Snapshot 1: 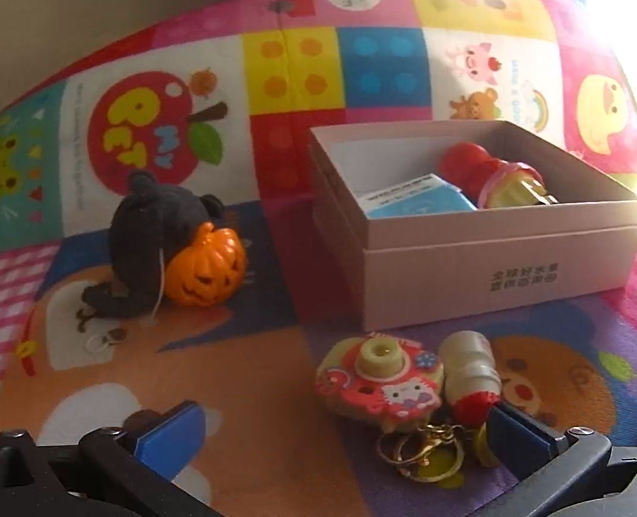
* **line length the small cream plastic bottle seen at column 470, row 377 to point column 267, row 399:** 10 cm
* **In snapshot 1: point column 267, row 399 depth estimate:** 20 cm
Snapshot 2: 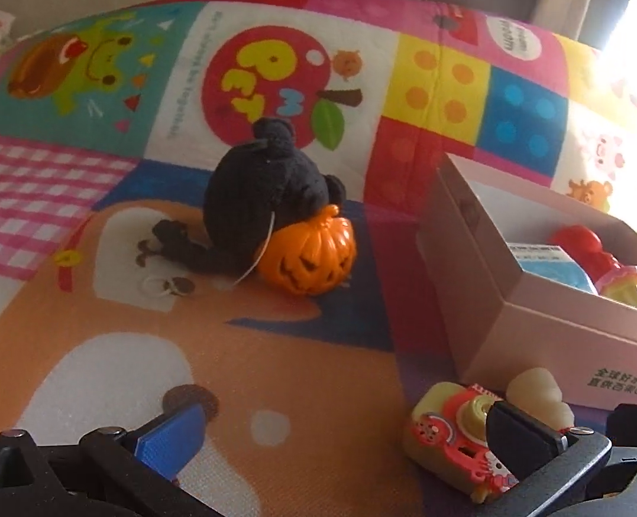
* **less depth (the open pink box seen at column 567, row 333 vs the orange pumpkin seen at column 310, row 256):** the open pink box
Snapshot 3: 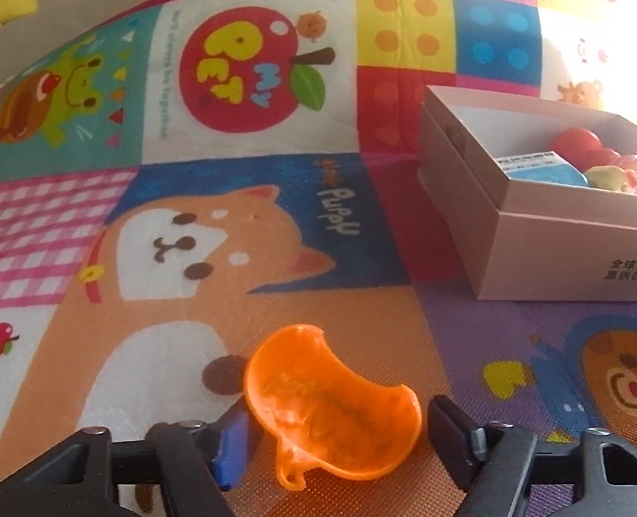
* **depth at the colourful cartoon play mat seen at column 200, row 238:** 27 cm
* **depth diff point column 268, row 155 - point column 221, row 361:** 19 cm
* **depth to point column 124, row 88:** 37 cm
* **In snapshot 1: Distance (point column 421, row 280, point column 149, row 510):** 19 cm
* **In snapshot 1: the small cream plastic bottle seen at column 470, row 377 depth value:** 18 cm
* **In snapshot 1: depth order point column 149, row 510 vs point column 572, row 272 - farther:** point column 572, row 272
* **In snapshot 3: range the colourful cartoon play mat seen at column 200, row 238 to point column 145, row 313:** 7 cm
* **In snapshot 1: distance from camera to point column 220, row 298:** 27 cm
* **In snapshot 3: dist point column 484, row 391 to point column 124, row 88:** 39 cm
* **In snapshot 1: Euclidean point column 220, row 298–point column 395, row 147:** 21 cm
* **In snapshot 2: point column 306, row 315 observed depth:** 23 cm
